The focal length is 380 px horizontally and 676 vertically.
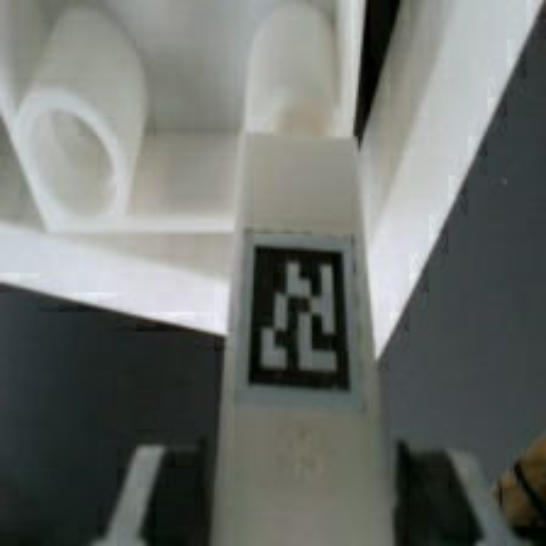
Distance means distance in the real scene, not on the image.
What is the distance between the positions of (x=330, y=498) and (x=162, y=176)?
0.099 metres

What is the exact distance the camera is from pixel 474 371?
0.220 metres

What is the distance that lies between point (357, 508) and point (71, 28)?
0.378ft

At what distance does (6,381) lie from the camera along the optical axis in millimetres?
233

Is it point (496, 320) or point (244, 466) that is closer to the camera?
point (244, 466)

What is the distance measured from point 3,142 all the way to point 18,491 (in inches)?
9.21

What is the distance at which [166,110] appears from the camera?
5.59 inches

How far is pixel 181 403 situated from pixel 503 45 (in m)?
0.202

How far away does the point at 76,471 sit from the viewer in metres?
0.289

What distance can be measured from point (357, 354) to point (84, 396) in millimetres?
213

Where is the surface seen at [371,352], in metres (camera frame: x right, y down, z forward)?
(0.020, 0.010, 0.080)

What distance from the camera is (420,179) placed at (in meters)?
0.118

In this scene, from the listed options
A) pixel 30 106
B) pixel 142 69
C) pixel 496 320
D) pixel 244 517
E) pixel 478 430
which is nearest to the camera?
pixel 244 517

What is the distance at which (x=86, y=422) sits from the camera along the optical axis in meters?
0.255

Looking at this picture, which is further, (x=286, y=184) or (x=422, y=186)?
(x=422, y=186)

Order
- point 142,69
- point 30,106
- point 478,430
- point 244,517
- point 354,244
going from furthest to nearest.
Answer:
point 478,430 > point 142,69 > point 30,106 > point 354,244 > point 244,517

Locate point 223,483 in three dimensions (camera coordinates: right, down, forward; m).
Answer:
(-0.009, 0.020, 0.063)

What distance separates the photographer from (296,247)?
0.089 metres

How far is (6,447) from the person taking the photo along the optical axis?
0.898 feet

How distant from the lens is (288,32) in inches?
4.63

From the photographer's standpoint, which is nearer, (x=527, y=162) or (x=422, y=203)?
(x=422, y=203)

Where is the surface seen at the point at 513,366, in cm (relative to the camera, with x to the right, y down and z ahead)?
(13.2, 3.1, 21.7)
